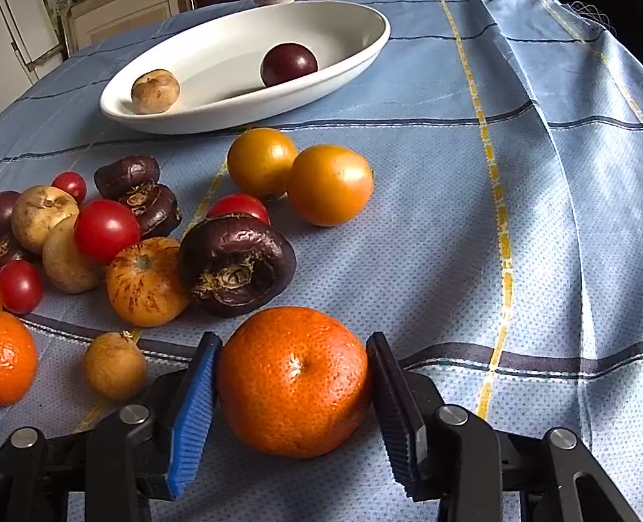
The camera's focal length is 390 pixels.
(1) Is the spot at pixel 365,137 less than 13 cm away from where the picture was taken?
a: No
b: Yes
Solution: a: No
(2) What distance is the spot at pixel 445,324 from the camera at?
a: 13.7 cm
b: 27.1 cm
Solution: a: 13.7 cm
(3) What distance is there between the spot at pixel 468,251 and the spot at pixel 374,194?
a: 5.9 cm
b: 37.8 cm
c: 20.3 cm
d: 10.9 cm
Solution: a: 5.9 cm
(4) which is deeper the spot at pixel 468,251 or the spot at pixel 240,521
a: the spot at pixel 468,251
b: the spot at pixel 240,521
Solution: a: the spot at pixel 468,251
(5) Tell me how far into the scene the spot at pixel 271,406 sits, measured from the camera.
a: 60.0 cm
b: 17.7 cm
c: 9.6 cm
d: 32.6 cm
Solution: c: 9.6 cm
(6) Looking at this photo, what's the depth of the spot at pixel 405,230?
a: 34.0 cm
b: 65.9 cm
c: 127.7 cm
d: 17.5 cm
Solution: d: 17.5 cm
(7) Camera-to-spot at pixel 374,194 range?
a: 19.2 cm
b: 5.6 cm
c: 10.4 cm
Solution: a: 19.2 cm
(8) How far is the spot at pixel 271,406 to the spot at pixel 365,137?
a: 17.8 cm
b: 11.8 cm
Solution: a: 17.8 cm
